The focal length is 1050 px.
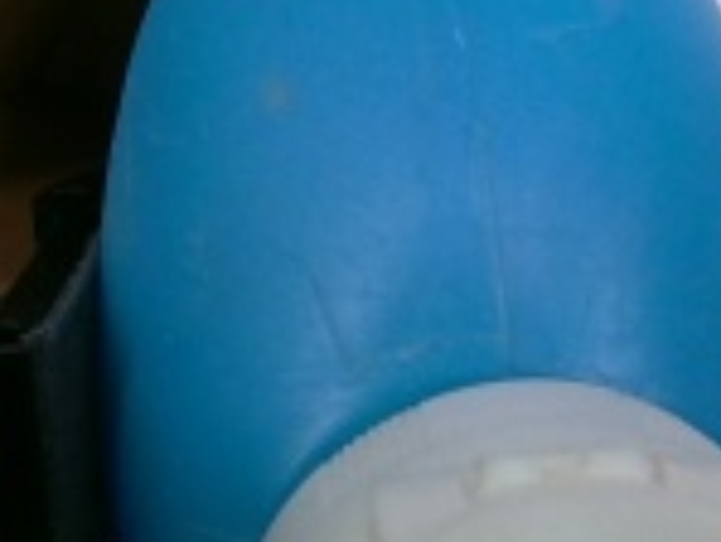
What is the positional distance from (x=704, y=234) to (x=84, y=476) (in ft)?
0.181

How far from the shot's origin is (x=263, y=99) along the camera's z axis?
0.280 ft

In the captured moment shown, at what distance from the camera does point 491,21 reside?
3.38 inches

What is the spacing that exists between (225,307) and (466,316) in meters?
0.019

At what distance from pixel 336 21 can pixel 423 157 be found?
0.57 inches

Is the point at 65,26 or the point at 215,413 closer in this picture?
the point at 215,413

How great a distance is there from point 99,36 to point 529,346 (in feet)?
0.766

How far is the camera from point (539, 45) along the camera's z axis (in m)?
0.085

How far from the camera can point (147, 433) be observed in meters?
0.086

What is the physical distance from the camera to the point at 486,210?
0.264 ft

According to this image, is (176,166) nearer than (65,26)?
Yes

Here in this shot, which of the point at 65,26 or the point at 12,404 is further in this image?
the point at 65,26

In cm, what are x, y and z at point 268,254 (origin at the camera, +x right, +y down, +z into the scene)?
(-0.7, -0.1, 8.2)

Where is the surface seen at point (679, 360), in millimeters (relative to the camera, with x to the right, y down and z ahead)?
(24, 7, 81)

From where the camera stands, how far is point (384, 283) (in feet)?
0.260

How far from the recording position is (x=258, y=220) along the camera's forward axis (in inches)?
3.26

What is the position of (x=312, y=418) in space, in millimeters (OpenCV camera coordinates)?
(-4, 11, 78)

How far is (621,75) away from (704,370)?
2.5 centimetres

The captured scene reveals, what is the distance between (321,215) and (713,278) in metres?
0.032

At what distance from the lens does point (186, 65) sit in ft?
0.297

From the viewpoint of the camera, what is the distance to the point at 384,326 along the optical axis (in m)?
0.078
